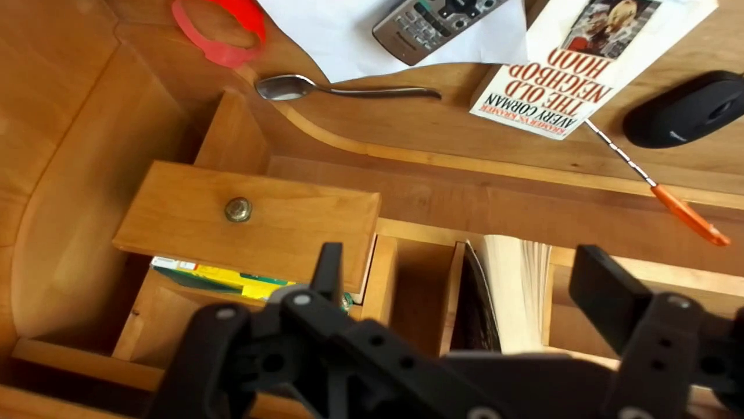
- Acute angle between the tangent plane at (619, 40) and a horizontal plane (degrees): 2 degrees
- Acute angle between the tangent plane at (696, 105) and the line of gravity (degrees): 62 degrees
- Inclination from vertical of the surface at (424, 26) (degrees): 85 degrees
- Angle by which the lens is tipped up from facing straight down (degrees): 66 degrees
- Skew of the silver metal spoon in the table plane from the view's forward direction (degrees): 81 degrees
